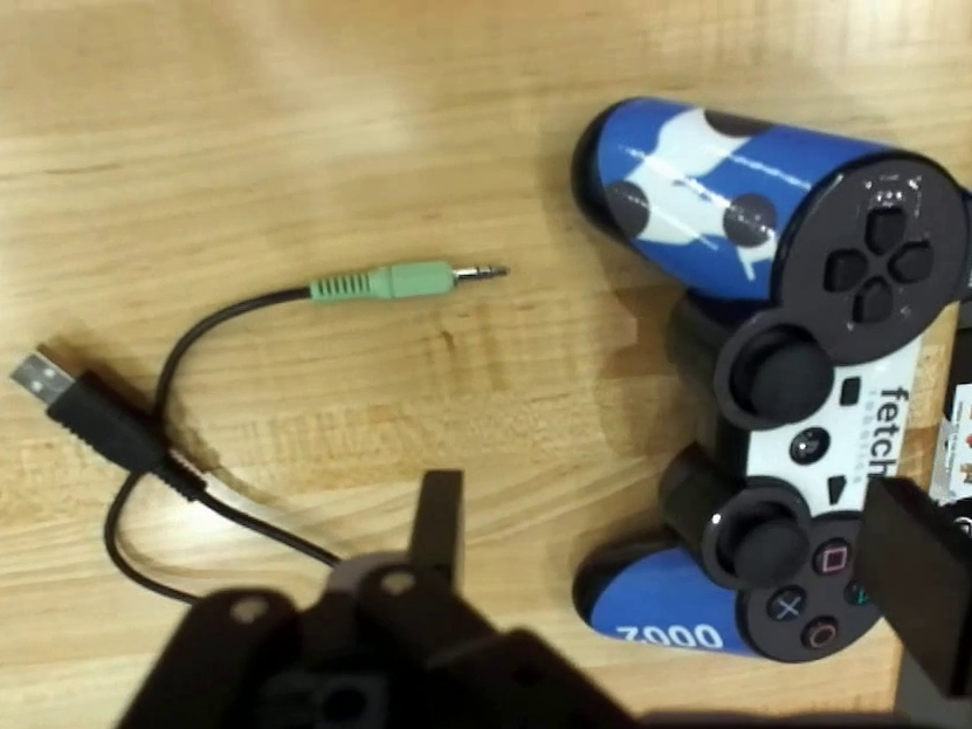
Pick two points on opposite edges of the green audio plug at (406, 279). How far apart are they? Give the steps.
Physical span ~ 5.1 cm
Edges: (307, 289), (505, 271)
Apparent span = sqrt((505 - 307)**2 + (289 - 271)**2) = 199 px
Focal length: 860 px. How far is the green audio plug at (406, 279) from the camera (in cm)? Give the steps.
Distance = focal length * physical span / apparent span = 860 * 5.1 / 199 = 22.0 cm
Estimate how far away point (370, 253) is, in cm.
22.4
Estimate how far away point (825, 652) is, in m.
0.243
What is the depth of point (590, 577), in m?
0.259
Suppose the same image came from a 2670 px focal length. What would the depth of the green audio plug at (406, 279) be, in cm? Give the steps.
Distance = focal length * physical span / apparent span = 2670 * 5.1 / 199 = 68.4 cm
